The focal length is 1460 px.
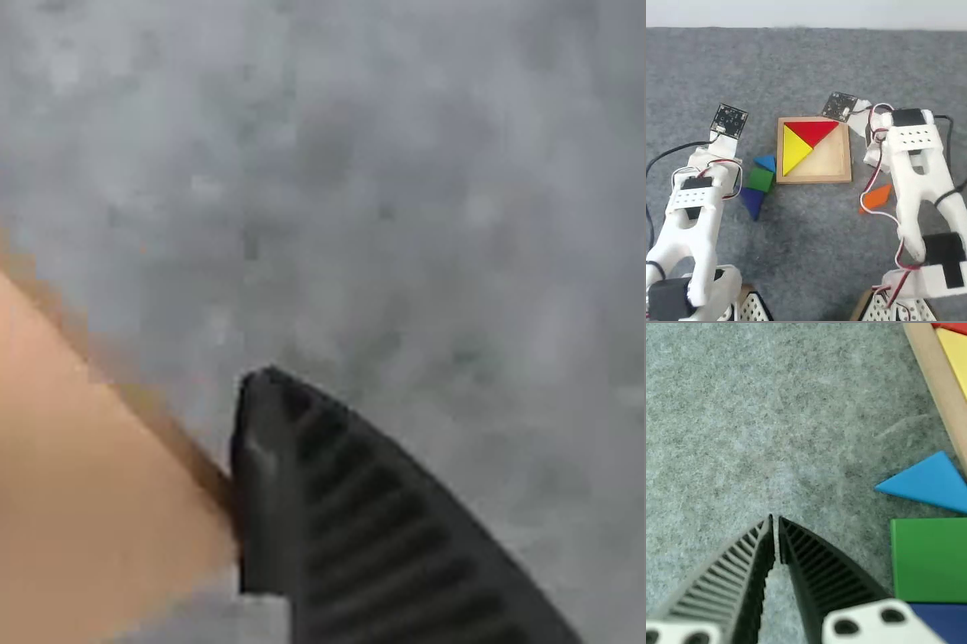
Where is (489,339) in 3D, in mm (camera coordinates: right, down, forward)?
(22, 2, 202)

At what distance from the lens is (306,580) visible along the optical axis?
10.5 cm

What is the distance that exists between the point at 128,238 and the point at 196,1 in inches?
1.23

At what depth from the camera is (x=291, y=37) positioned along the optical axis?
176 millimetres

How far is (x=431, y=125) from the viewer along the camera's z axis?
7.33 inches

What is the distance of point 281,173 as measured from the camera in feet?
0.600

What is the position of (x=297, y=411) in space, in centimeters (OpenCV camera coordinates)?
(-0.2, 0.8, 12.6)

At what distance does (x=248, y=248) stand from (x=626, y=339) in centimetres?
5.6

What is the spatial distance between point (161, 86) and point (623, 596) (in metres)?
0.107

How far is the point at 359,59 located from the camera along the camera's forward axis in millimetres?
180

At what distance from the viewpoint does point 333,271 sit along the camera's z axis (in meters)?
0.191

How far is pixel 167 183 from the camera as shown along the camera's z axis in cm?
17.9

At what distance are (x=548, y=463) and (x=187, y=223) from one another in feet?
0.214

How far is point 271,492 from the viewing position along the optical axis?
0.115 metres

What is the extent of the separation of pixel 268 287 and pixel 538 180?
38mm

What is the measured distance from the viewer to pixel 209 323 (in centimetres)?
18.9

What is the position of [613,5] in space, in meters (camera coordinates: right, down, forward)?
(0.036, -0.040, 0.187)
